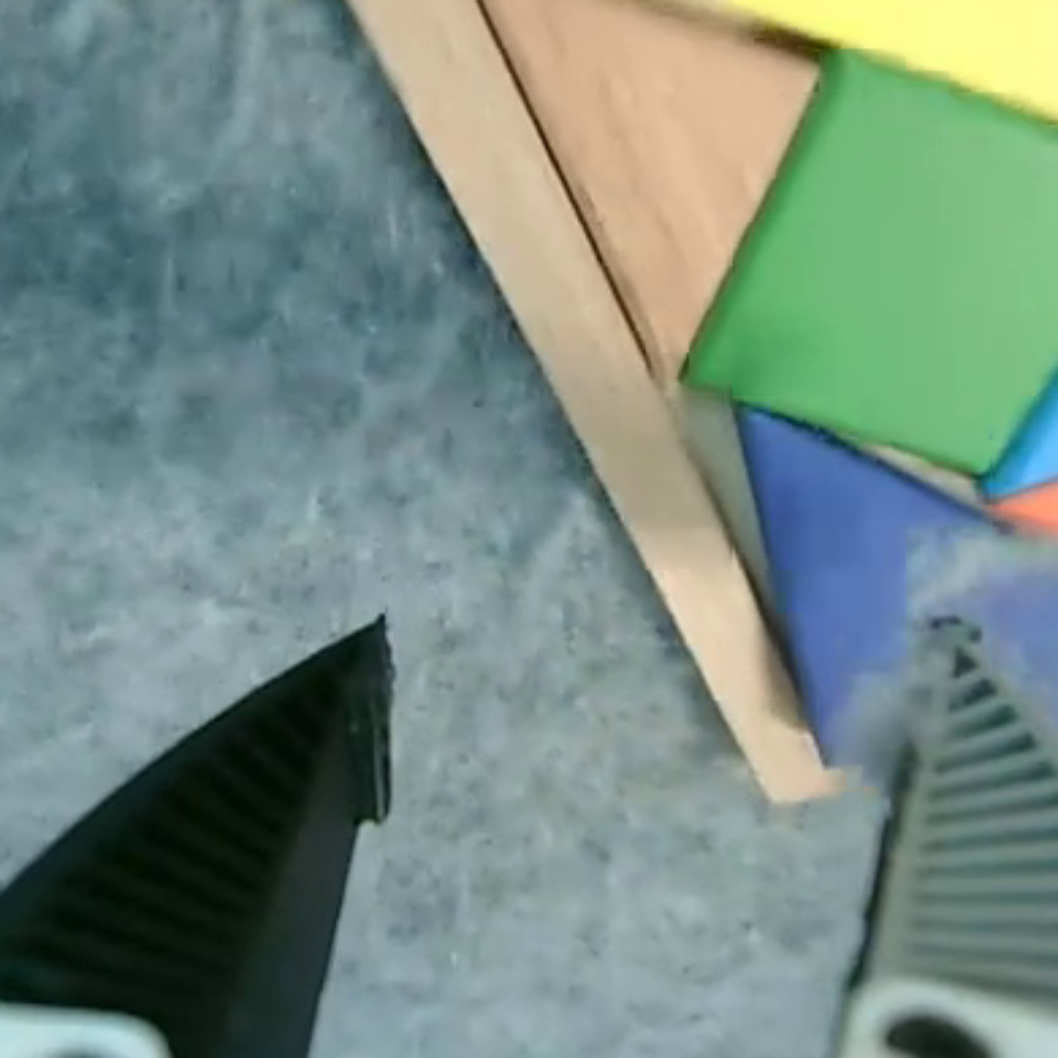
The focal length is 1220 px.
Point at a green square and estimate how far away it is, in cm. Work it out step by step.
Location: (918, 250)
Edge pixels: (867, 440), (1001, 105)
Apparent size = sqrt((1001 - 867)**2 + (440 - 105)**2) = 361 px
True size ~ 3.4 cm
Depth = focal length * true size / apparent size = 1220 * 3.4 / 361 = 11.5 cm
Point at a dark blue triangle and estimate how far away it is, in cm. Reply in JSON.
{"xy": [850, 568], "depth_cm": 13.1}
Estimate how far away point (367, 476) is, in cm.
14.6
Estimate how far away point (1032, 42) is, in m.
0.108
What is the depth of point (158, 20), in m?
0.121
